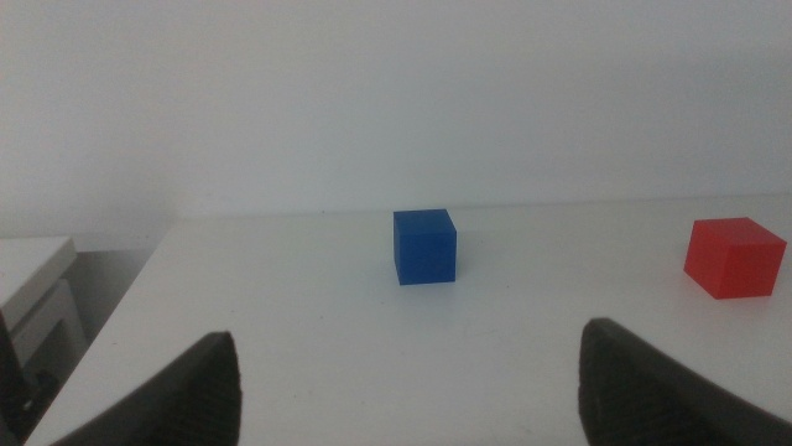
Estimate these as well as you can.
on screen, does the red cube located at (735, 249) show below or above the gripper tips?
The red cube located at (735, 249) appears above the gripper tips in the frame.

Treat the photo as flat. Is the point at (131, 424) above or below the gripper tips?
The point at (131, 424) appears below the gripper tips in the photo.

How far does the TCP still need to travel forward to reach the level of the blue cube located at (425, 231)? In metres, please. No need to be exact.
Around 0.35 metres to go.

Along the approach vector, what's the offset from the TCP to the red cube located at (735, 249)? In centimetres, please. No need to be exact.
Approximately 31 centimetres.

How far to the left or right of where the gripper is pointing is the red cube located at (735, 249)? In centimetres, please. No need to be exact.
27 centimetres to the right.

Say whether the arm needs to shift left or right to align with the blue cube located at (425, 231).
Pretty sure it's right.

